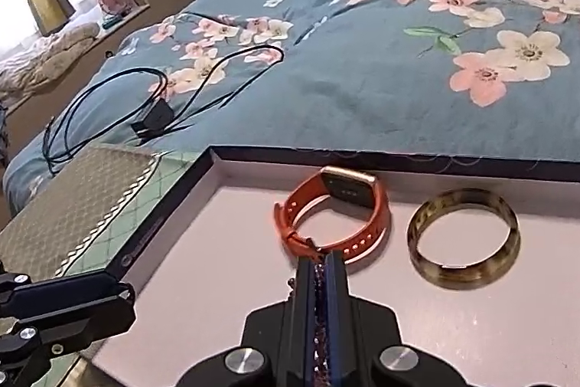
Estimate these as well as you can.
Q1. What does the watch at <343, 185> measure across, in metres?
A1. The watch at <343, 185> measures 0.066 m across.

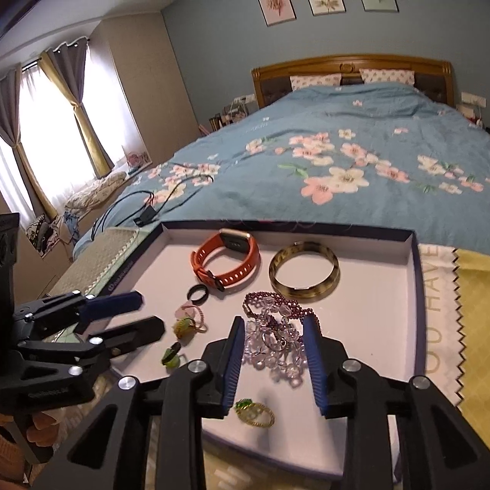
Q2. What does the orange-strapped watch measure across, in metres?
A2. The orange-strapped watch measures 0.065 m across.

